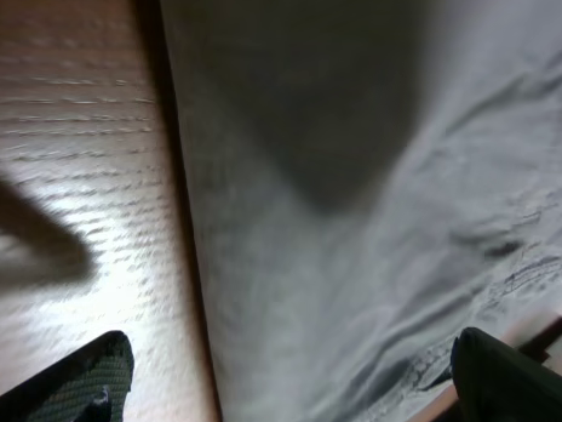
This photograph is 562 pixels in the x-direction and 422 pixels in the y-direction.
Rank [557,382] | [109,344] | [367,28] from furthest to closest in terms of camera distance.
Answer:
[367,28]
[109,344]
[557,382]

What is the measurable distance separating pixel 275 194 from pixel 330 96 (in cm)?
3.3

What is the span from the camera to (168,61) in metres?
0.09

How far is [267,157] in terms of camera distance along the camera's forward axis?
11.1cm

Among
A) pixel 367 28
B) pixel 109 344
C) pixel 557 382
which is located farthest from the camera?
pixel 367 28

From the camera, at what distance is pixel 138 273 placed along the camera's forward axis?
11.0cm

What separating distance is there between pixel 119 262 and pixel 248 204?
0.04 m

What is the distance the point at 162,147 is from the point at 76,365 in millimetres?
50

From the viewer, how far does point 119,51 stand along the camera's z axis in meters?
0.08

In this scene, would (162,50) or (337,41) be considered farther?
(337,41)

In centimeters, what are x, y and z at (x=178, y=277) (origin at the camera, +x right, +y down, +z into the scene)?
(-3.1, 2.0, 11.9)

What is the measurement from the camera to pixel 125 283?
10.9 cm

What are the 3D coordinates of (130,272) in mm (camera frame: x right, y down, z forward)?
(-41, 17, 108)

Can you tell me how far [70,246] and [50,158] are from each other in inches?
0.90

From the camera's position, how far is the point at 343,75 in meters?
0.11

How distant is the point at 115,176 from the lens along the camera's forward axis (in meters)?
0.09

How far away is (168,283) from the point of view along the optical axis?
0.386ft

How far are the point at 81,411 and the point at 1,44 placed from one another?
0.07 meters

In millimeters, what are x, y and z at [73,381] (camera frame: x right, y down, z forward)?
(-38, 31, 73)

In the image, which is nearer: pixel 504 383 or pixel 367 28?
pixel 504 383

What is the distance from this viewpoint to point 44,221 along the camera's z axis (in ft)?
0.29

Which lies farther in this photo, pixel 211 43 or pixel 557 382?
pixel 211 43

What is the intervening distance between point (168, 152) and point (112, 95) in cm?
1.9
